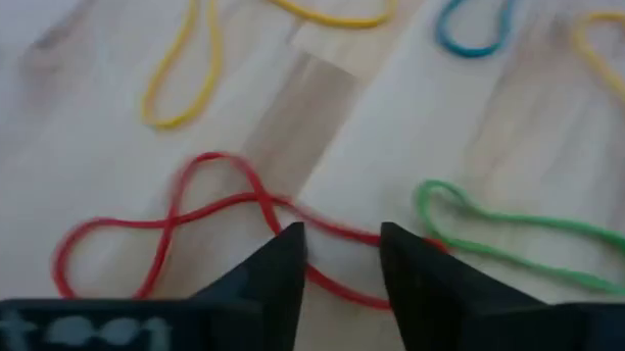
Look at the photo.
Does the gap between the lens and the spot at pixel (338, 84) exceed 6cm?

Yes

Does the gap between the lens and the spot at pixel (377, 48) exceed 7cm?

Yes

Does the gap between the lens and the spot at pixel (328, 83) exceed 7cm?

Yes

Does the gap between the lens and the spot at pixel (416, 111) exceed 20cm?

No

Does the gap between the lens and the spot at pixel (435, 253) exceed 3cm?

Yes

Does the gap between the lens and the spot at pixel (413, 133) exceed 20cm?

No

